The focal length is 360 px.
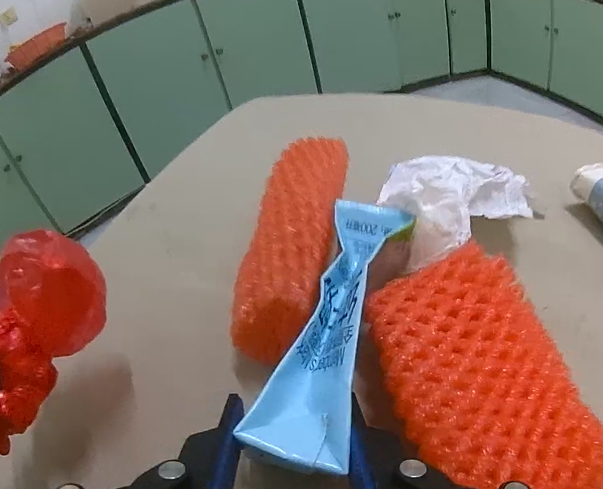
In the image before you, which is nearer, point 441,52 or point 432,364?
point 432,364

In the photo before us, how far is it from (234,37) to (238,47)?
0.053 metres

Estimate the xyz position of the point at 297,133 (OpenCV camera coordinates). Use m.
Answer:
(-0.003, -0.114, 0.350)

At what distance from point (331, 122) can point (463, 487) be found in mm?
349

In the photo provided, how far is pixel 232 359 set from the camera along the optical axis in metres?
0.168

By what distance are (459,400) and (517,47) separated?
249.9cm

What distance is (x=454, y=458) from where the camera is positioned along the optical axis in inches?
3.15

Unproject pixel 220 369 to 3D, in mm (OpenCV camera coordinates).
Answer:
(-41, 62, 165)

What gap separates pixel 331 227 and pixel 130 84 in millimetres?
1349

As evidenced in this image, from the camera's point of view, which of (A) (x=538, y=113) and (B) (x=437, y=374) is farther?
(A) (x=538, y=113)

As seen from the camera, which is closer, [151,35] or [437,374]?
[437,374]

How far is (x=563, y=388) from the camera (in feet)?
0.292

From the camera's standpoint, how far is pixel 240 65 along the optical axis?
4.395 feet

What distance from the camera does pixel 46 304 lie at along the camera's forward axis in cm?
10.4

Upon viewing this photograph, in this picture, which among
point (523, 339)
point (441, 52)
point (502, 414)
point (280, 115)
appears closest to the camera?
point (502, 414)

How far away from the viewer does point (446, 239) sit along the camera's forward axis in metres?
0.148

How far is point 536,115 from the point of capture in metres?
0.318

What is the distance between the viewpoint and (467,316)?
0.115 m

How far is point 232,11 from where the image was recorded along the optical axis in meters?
1.184

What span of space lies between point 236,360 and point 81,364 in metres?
0.109

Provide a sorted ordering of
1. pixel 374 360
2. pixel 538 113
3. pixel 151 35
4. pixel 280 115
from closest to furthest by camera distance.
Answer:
1. pixel 374 360
2. pixel 280 115
3. pixel 151 35
4. pixel 538 113

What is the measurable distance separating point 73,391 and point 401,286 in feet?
0.635

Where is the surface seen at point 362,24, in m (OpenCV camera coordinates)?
(0.294, -1.080, 1.455)
